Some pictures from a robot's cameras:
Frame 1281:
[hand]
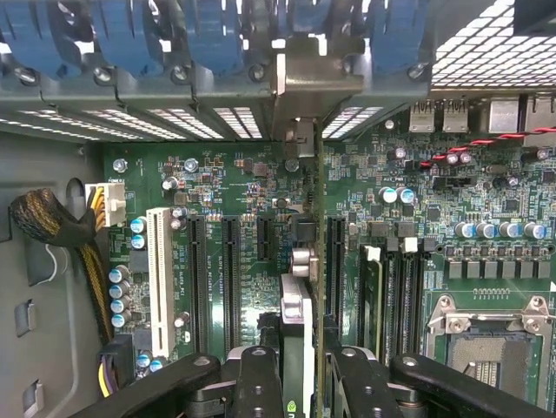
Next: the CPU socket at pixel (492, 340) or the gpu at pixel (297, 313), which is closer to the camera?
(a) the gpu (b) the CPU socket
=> a
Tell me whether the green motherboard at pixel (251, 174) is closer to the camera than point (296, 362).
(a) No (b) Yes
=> a
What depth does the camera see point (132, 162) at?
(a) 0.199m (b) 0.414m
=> a
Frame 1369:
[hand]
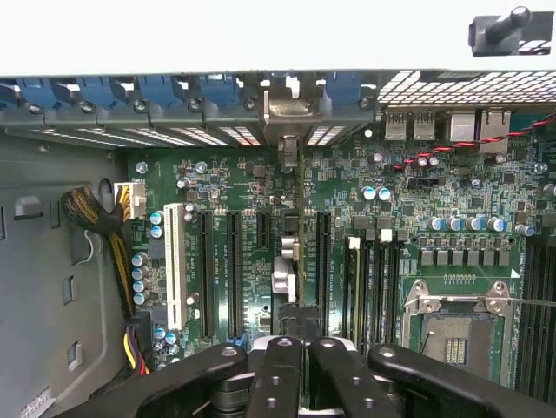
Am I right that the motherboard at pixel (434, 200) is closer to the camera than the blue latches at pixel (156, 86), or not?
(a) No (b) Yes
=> a
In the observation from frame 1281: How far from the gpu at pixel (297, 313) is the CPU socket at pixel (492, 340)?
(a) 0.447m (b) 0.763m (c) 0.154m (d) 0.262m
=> c
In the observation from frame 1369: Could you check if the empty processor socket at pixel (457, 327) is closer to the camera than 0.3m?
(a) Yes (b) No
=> a
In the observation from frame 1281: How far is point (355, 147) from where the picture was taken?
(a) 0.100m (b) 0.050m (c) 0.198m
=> c
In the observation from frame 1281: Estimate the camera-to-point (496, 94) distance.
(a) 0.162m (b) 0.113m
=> a
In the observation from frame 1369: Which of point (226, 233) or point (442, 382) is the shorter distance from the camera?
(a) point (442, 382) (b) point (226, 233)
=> a
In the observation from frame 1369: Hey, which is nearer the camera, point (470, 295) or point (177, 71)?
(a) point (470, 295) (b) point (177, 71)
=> b
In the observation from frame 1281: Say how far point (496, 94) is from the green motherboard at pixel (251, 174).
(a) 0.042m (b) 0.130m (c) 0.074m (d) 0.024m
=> b
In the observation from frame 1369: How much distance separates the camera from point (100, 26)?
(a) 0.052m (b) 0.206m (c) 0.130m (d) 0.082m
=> d
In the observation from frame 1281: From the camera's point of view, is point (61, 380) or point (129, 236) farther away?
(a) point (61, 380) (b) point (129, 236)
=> b
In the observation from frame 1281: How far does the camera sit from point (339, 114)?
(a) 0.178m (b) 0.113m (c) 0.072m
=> b
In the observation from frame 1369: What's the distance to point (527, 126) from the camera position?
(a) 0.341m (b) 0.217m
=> b
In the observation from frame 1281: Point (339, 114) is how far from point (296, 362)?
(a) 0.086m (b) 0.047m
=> a
